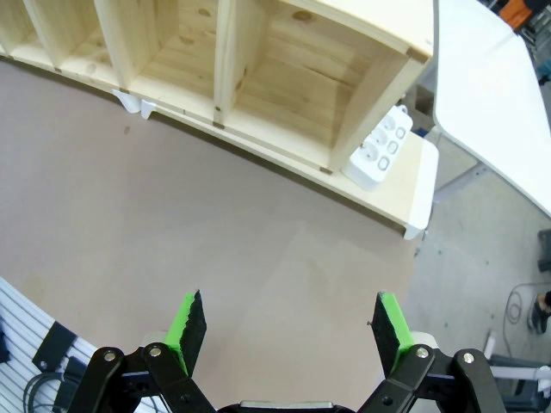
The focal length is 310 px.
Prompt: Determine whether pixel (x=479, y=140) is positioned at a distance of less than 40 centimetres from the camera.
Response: no

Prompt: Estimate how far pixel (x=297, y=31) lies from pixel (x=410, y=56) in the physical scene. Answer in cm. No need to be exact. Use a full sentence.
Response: The straight-line distance between pixel (x=410, y=56) and pixel (x=297, y=31) is 28 centimetres.

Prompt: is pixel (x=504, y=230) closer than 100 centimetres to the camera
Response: no

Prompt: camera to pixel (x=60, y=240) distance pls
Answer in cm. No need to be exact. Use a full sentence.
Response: Measured from the camera, pixel (x=60, y=240) is 44 centimetres away.

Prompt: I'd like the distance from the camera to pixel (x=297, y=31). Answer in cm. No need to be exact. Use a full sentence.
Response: The depth of pixel (x=297, y=31) is 47 centimetres.

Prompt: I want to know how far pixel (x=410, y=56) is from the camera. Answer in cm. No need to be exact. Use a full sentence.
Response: The range from the camera to pixel (x=410, y=56) is 25 centimetres.

